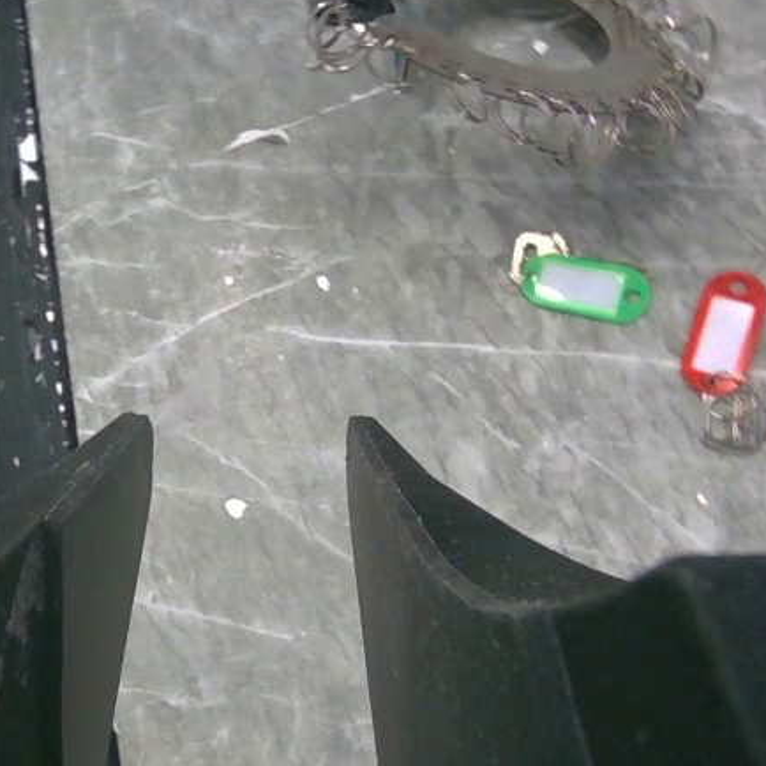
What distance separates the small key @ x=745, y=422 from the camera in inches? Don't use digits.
Eleven inches.

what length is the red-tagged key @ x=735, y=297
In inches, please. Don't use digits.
Two inches.

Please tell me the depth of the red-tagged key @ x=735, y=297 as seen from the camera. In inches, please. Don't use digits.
Eleven inches.

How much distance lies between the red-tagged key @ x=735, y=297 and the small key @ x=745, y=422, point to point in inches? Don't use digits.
Two inches.

